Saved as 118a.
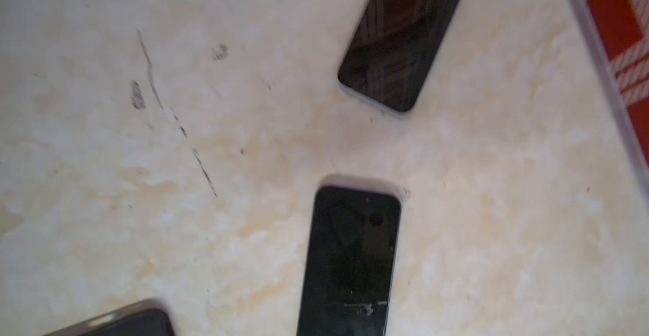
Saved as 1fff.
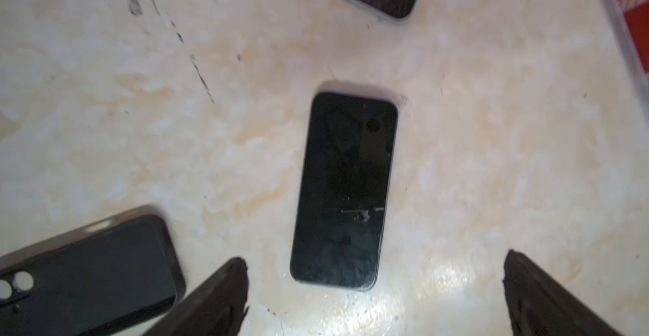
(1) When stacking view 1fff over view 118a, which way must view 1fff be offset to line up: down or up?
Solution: down
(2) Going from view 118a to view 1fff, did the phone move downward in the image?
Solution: no
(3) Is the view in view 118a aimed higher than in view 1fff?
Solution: yes
